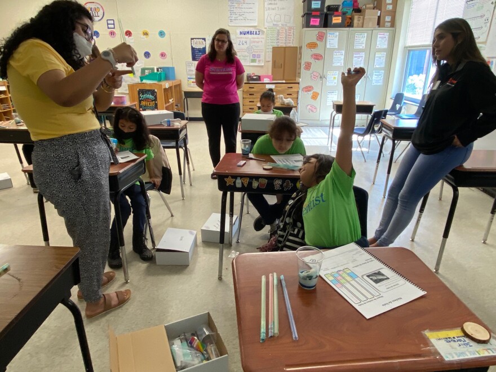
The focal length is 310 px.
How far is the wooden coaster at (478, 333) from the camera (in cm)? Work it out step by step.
Endpoints: (462, 325), (490, 339)
True span ≈ 7.0 cm
Span in the image = √((490 - 462)² + (339 - 325)²) = 31 px
Distance from the camera = focal length · true span / span in the image = 310 · 7.0 / 31 = 70.0 cm
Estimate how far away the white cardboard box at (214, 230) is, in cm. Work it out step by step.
Endpoints: (201, 228), (237, 228)
True span ≈ 28.1 cm
Span in the image = 237 - 201 = 36 px
Distance from the camera = focal length · true span / span in the image = 310 · 28.1 / 36 = 242.0 cm
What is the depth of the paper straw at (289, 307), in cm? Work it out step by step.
Endpoints: (281, 274), (295, 340)
True span ≈ 16.7 cm
Span in the image = √((295 - 281)² + (340 - 274)²) = 67 px
Distance from the camera = focal length · true span / span in the image = 310 · 16.7 / 67 = 77.3 cm
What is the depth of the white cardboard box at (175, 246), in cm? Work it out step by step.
Endpoints: (156, 246), (195, 246)
True span ≈ 26.3 cm
Span in the image = 195 - 156 = 39 px
Distance from the camera = focal length · true span / span in the image = 310 · 26.3 / 39 = 209.1 cm
